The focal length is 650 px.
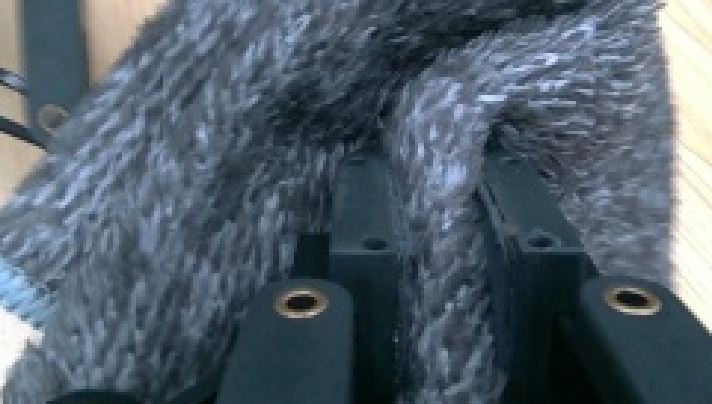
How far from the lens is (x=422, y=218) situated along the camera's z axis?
0.275ft

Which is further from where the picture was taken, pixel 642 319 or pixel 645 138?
pixel 645 138

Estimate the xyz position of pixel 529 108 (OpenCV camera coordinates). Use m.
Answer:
(0.024, -0.013, 0.089)

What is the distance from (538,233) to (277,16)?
4.3 centimetres

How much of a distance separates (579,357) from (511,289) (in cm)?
1.1

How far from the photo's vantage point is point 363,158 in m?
0.090

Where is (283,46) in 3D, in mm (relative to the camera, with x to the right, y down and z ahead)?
(-9, -20, 82)

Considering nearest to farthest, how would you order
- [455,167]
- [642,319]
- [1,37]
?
[642,319]
[455,167]
[1,37]

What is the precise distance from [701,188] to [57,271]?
28.7 centimetres

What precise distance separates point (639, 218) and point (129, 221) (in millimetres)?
77

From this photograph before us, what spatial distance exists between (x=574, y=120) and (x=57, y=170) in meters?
0.070

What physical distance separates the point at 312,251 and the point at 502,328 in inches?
1.01

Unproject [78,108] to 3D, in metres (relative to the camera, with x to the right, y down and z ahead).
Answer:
(-0.036, -0.012, 0.083)

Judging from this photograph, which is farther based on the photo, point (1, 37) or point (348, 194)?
point (1, 37)

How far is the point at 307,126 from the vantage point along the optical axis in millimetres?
87

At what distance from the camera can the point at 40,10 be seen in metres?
0.106

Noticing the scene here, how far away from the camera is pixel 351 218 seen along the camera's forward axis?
78mm

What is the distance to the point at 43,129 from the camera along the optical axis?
0.108 m

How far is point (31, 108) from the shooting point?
0.107 metres

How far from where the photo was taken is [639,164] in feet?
0.325

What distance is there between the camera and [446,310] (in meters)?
0.079

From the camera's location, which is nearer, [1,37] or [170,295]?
[170,295]

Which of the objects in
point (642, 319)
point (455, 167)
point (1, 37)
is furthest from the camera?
point (1, 37)
